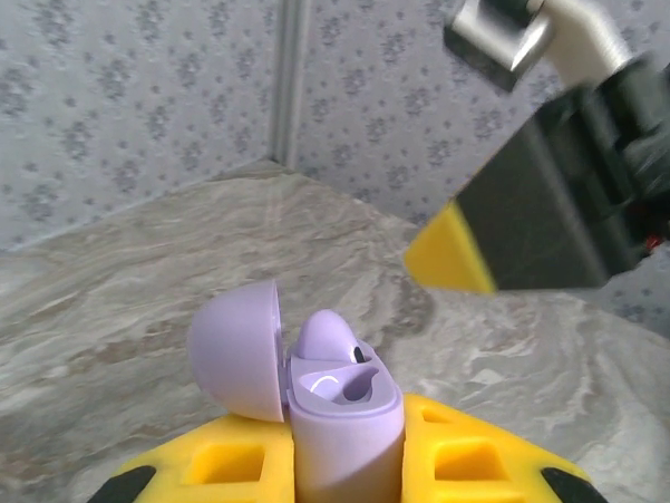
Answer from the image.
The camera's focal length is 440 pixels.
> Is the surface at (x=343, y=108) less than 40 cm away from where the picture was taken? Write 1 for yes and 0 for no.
0
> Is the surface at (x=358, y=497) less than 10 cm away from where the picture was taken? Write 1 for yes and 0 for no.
1
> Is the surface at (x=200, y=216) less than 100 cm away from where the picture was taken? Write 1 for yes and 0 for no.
1
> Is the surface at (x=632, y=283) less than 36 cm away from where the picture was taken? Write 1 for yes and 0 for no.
0
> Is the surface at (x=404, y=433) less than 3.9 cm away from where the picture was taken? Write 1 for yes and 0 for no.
0
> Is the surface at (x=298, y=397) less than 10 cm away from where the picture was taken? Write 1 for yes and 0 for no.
1
